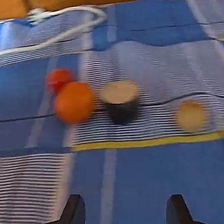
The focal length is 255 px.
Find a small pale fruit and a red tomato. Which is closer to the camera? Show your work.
Small pale fruit: pixel (190, 115), depth: about 19.8 cm
Red tomato: pixel (59, 79), depth: about 25.7 cm
Compare the depths: 19.8 < 25.7
Answer: small pale fruit
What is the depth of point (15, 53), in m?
0.32
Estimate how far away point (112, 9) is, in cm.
38.4
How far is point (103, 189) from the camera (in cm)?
18.2
